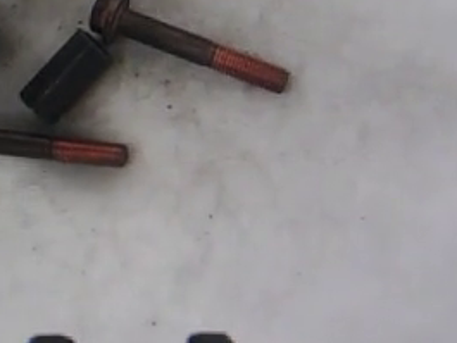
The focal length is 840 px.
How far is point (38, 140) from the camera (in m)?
0.312
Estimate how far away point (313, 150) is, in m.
0.299
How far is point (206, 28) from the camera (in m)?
0.308
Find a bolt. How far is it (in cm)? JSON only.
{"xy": [116, 21], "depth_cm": 30.1}
